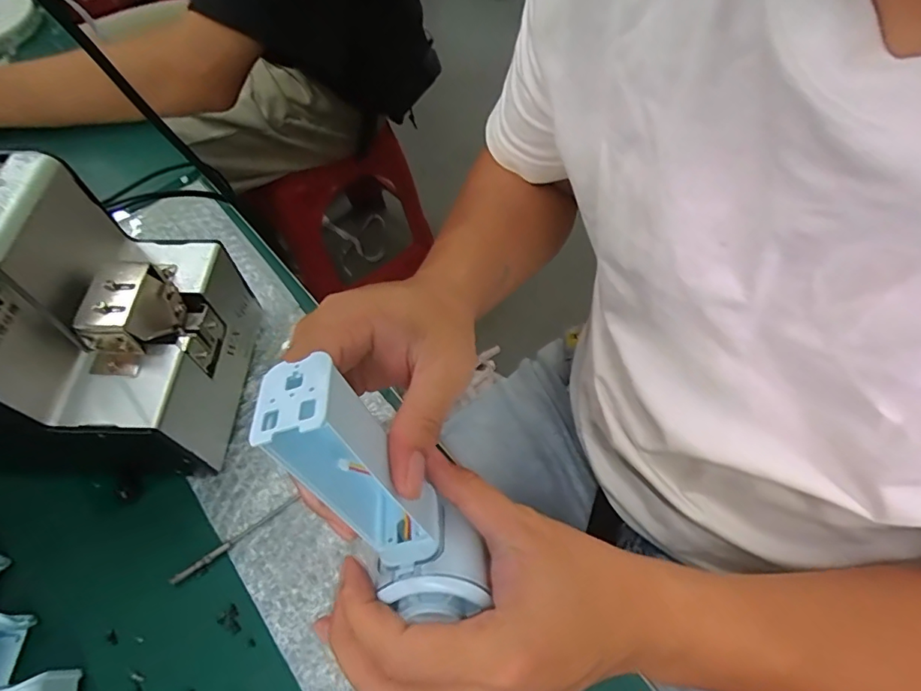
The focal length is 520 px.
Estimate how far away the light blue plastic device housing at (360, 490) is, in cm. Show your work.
Opposite edges: (270, 370), (474, 615)
Actual span ≈ 12.1 cm
Span in the image = sqrt((474 - 270)^2 + (615 - 370)^2) = 319 px
Depth = focal length * actual span / span in the image = 520 * 12.1 / 319 = 19.7 cm
